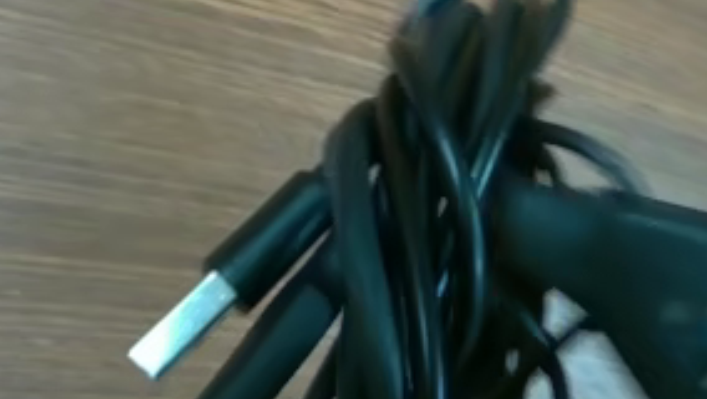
<question>Give me the depth of the point at (x=58, y=395). [centimeters] A rough figure will do. Answer in JSON.</question>
<answer>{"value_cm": 23}</answer>
<question>Distance of the point at (x=73, y=86) from the lens, in centimeters? A rough figure will do. Answer in JSON.</question>
<answer>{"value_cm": 23}</answer>
<question>I'd like the distance from the camera to the point at (x=75, y=322). [centimeters] A rough figure will do. Answer in JSON.</question>
<answer>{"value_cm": 23}</answer>
<question>Tell me the distance between the camera and the point at (x=675, y=100). [centimeters] A rough figure will do. Answer in JSON.</question>
<answer>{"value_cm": 32}</answer>
